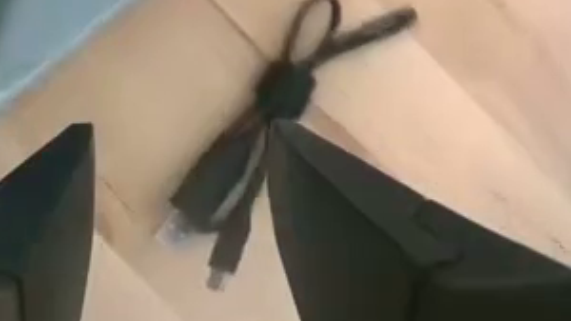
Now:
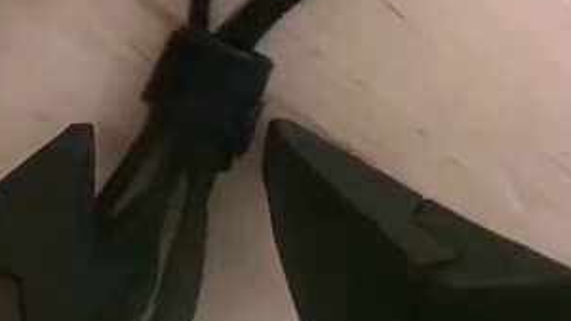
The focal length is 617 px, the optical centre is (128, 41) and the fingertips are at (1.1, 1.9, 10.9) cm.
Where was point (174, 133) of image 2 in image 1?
[267, 106]
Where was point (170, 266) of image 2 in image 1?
[258, 170]
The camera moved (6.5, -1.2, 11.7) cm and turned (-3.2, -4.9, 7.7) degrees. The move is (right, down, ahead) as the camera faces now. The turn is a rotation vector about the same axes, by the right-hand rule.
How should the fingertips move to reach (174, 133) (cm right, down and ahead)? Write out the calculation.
In image 1: (267, 106)
Lens distortion: small
Without the rotation = (267, 106) rotated by (3.2, 4.9, -7.7) degrees = (328, 49)
Disparity in x = 328 - 174 = 154 px
Pixels from centre = 328 - 128 = 200 px
Depth = (focal length × move right - pixels from centre × move ahead) / disparity = (617 × 6.5 - 200 × 11.7) / 154 = (4010.5 - 2340) / 154 = 1670.5 / 154 = 10.8 cm
Right of the camera = (x - centre x) × depth / focal length = (174 - 128) × 10.8 / 617 = 0.8 cm
Down from the camera = (y - centre y) × depth / focal length = (133 - 41) × 10.8 / 617 = 1.6 cm
Offset = (right, down, depth) - fingertips = (0.8, 1.6, 10.8) - (1.1, 1.9, 10.9) = (-0.3, -0.3, -0.1) cm
Between the fingers? yes
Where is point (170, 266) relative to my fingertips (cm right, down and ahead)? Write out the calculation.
In image 1: (258, 170)
Lens distortion: small
Without the rotation = (258, 170) rotated by (3.2, 4.9, -7.7) degrees = (327, 115)
Disparity in x = 327 - 170 = 157 px
Pixels from centre = 327 - 128 = 199 px
Depth = (focal length × move right - pixels from centre × move ahead) / disparity = (617 × 6.5 - 199 × 11.7) / 157 = (4010.5 - 2328.3) / 157 = 1682.2 / 157 = 10.7 cm
Right of the camera = (x - centre x) × depth / focal length = (170 - 128) × 10.7 / 617 = 0.7 cm
Down from the camera = (y - centre y) × depth / focal length = (266 - 41) × 10.7 / 617 = 3.9 cm
Offset = (right, down, depth) - fingertips = (0.7, 3.9, 10.7) - (1.1, 1.9, 10.9) = (-0.4, 2.0, -0.2) cm
Between the fingers? no
